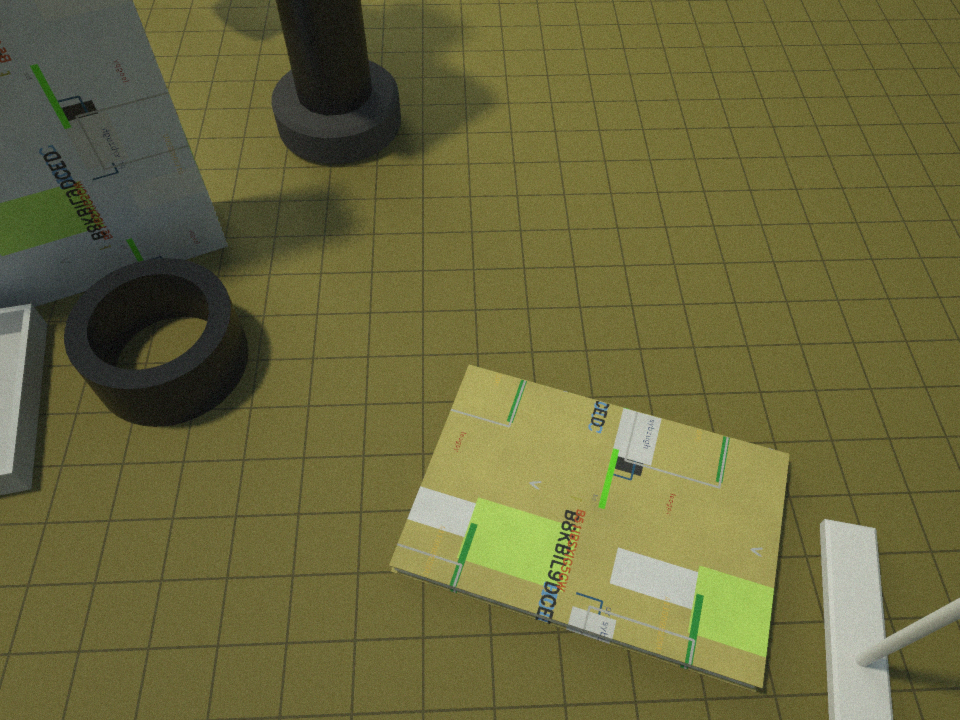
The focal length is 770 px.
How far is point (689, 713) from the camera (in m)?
0.414
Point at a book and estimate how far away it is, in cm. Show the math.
Position in the image: (603, 524)
Edges: (431, 460), (775, 574)
Size in pixels = √((775 - 431)² + (574 - 460)²) = 362 px
True size ≈ 21.3 cm
Distance from the camera = focal length × true size / size in pixels = 770 × 21.3 / 362 = 45.3 cm
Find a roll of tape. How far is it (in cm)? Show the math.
Position in the image: (141, 308)
Edges: (119, 268), (194, 418)
Size in pixels = √((194 - 119)² + (418 - 268)²) = 168 px
True size ≈ 11.4 cm
Distance from the camera = focal length × true size / size in pixels = 770 × 11.4 / 168 = 52.2 cm
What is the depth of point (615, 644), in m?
0.432
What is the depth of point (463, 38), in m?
0.739
